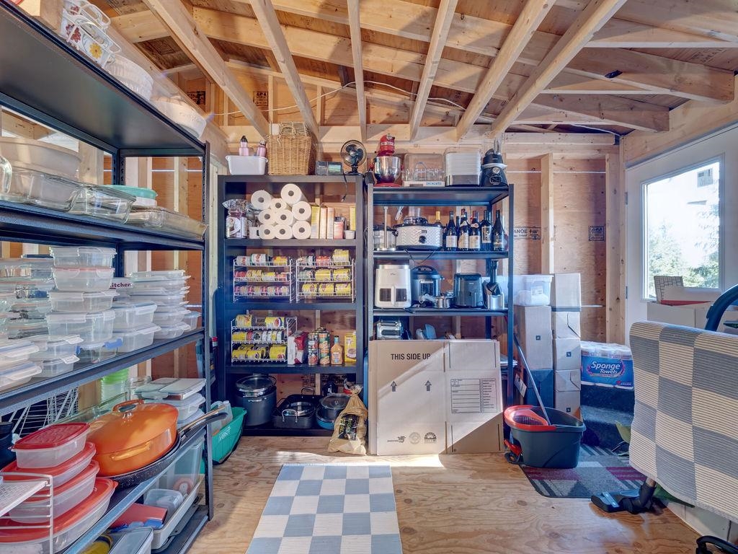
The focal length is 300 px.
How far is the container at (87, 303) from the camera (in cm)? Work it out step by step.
Endpoints: (49, 302), (113, 301)
True span ≈ 18.3 cm
Span in the image = √((113 - 49)² + (302 - 301)²) = 64 px
Distance = focal length · true span / span in the image = 300 · 18.3 / 64 = 85.8 cm
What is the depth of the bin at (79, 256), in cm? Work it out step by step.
Endpoints: (51, 253), (115, 254)
True span ≈ 20.4 cm
Span in the image = √((115 - 51)² + (254 - 253)²) = 64 px
Distance = focal length · true span / span in the image = 300 · 20.4 / 64 = 95.6 cm
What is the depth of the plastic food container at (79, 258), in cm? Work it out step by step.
Endpoints: (51, 255), (115, 256)
True span ≈ 20.0 cm
Span in the image = √((115 - 51)² + (256 - 255)²) = 64 px
Distance = focal length · true span / span in the image = 300 · 20.0 / 64 = 93.8 cm
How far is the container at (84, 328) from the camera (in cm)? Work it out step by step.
Endpoints: (47, 329), (113, 325)
True span ≈ 20.0 cm
Span in the image = √((113 - 47)² + (329 - 325)²) = 66 px
Distance = focal length · true span / span in the image = 300 · 20.0 / 66 = 90.9 cm
